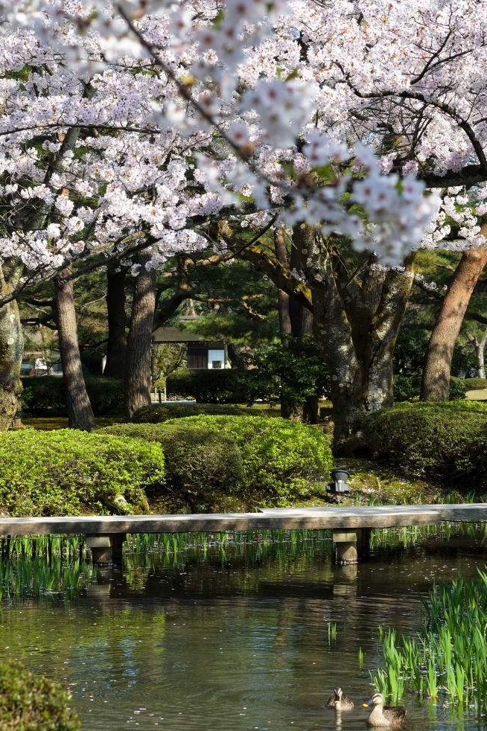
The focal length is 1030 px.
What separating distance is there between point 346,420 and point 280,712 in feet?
39.2

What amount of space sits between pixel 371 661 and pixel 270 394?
16.9 meters

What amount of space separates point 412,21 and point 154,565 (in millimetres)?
6664

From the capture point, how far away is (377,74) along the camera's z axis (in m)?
10.4

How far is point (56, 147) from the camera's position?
46.4 ft

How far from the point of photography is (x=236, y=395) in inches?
973

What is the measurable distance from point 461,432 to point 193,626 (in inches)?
320

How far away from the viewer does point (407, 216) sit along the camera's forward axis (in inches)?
108

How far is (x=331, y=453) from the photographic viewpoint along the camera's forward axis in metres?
15.9

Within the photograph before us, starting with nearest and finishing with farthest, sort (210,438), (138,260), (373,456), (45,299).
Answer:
(210,438), (373,456), (138,260), (45,299)

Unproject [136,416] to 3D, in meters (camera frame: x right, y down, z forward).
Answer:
(-1.93, 0.92, 18.66)

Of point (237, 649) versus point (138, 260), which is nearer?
point (237, 649)

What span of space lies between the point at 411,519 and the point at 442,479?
5.15m

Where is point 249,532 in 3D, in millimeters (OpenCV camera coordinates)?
(89, 2345, 14511)

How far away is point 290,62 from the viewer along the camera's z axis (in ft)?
34.2

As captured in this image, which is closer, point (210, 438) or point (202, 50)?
point (202, 50)

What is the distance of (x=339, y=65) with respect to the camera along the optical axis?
36.1ft

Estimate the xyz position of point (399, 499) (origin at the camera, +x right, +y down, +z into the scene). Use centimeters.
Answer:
(233, 199, 1545)

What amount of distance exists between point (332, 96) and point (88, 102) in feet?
9.45

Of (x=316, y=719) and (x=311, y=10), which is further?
(x=311, y=10)

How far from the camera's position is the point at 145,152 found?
41.0ft

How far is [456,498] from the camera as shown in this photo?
1534cm

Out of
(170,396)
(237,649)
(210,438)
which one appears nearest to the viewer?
(237,649)
